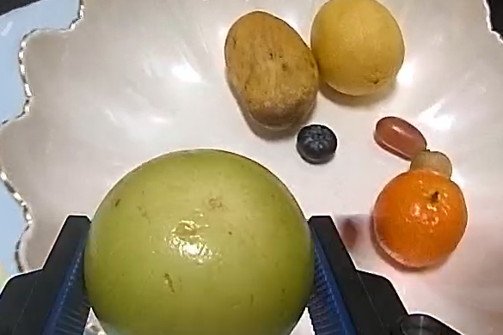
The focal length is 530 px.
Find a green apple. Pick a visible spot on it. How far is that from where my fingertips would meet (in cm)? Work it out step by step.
Where the fingertips would meet: pixel (196, 232), depth ≈ 13.1 cm
Green apple: pixel (201, 248), depth ≈ 8.4 cm
Forward = object depth - fingertip depth = 8.4 - 13.1 = -4.7 cm
Right of the fingertips ≈ 0.1 cm
Down from the fingertips ≈ -1.0 cm
Distance = sqrt(forward^2 + right^2 + down^2) = sqrt((-4.7)^2 + 0.1^2 + (-1.0)^2) = 4.8 cm
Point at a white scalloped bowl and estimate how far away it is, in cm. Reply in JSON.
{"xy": [129, 86], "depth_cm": 29.7}
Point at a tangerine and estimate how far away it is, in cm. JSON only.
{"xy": [420, 206], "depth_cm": 22.1}
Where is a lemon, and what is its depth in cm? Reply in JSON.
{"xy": [354, 35], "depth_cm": 27.6}
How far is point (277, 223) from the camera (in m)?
0.092
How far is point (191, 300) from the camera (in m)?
0.082
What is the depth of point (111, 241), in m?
0.090
